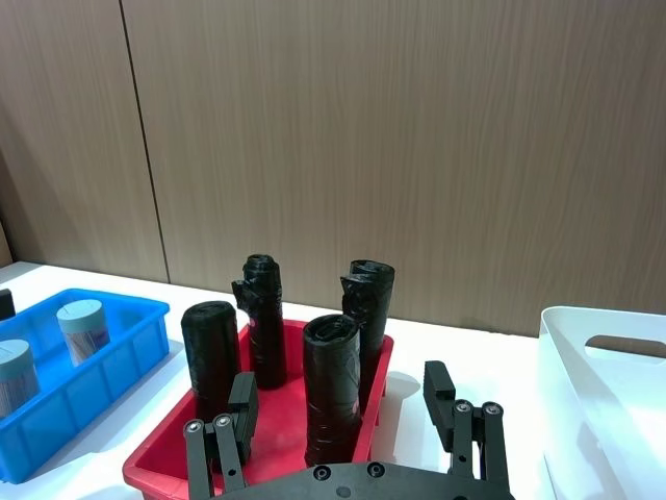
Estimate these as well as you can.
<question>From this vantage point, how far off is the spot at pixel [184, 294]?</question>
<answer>72.5 cm</answer>
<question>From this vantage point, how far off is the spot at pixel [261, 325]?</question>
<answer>45.3 cm</answer>
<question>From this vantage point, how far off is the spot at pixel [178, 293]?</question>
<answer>73.0 cm</answer>
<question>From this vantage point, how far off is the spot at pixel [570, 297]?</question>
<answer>55.1 cm</answer>
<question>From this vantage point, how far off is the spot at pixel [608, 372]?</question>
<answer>44.5 cm</answer>
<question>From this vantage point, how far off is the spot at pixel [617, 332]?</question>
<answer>42.6 cm</answer>
